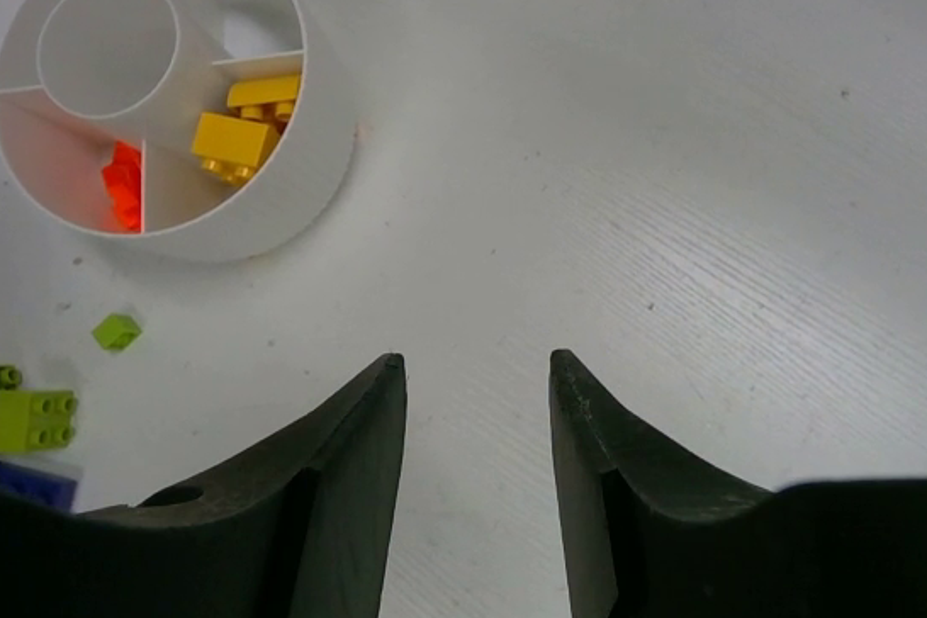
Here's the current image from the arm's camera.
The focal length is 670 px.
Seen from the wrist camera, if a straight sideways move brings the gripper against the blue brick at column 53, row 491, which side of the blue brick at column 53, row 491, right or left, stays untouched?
Left.

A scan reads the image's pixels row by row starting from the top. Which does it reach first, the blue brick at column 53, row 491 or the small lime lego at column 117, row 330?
The small lime lego.

